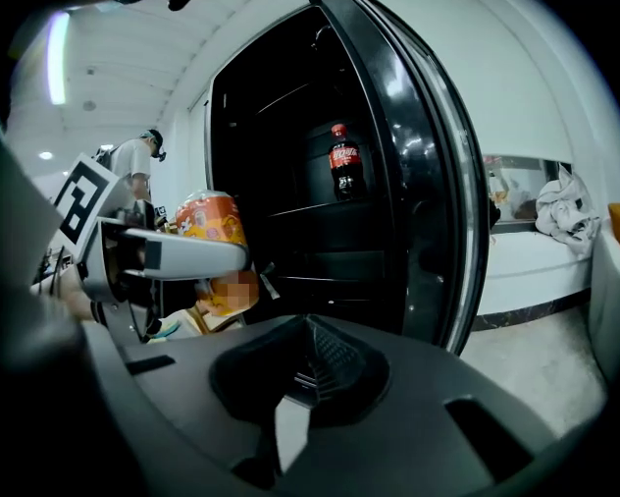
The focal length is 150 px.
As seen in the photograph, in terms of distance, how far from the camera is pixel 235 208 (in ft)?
0.44

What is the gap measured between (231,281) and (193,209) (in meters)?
0.07

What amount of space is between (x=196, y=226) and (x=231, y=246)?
40mm

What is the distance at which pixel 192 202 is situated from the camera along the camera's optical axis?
0.10 m

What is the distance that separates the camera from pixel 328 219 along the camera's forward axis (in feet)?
1.62

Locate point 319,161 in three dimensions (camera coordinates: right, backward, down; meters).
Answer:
(0.032, -0.467, -0.300)

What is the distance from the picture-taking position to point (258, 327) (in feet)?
0.27

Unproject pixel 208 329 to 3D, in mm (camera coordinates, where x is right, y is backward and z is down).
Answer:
(-580, -692, 466)

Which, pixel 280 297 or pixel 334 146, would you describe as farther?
pixel 280 297

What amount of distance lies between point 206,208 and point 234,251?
0.163 feet

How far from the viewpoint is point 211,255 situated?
9.1cm

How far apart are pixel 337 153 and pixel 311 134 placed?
0.31 meters

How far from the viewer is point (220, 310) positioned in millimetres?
115

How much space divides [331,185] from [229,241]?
0.43m

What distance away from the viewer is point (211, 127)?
0.25 m

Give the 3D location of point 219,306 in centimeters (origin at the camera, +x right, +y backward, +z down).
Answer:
(-8.0, -11.5, 5.2)

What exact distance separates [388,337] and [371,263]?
1.379 ft

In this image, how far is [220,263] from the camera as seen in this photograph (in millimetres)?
95

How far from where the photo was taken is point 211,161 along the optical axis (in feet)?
0.86
